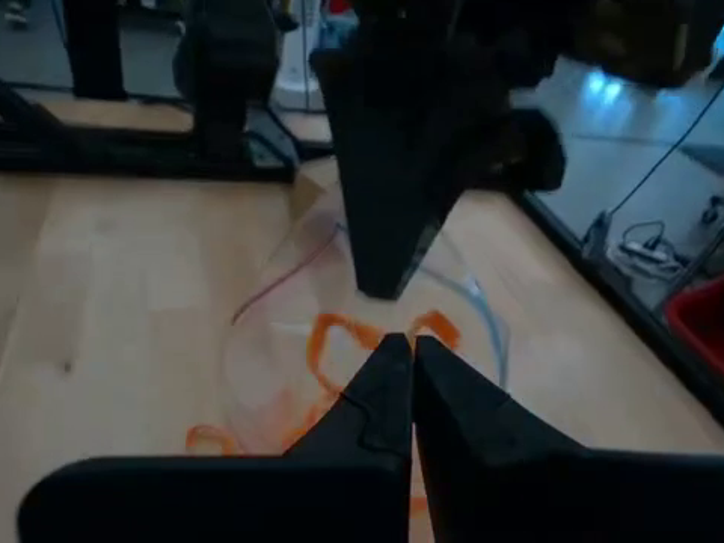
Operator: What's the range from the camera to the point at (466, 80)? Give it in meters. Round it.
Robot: 0.15 metres
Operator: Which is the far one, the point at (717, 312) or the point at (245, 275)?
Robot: The point at (717, 312)
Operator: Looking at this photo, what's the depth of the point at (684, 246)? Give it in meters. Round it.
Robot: 2.24 metres
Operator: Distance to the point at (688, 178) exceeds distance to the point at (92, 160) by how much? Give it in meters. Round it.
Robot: 2.48 metres
